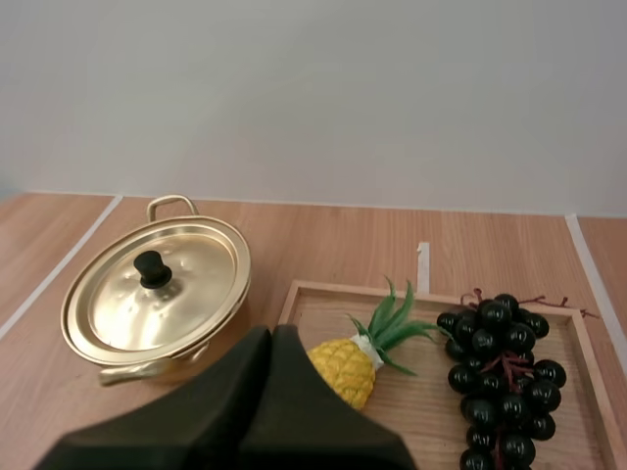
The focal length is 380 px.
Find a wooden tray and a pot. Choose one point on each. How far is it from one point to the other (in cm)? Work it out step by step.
Wooden tray: pixel (418, 406), depth: about 30.0 cm
Pot: pixel (155, 308), depth: about 31.8 cm
Offset in the image plane: about 22.9 cm
Depth offset = 31.8 - 30.0 = 1.8 cm
Distance = sqrt(offset in the image plane^2 + depth offset^2) = sqrt(22.9^2 + 1.8^2) = 23.0 cm
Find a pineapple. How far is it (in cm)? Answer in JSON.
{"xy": [347, 362], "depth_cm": 27.3}
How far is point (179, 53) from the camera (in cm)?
39.5
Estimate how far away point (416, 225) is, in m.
0.458
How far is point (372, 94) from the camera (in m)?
0.387
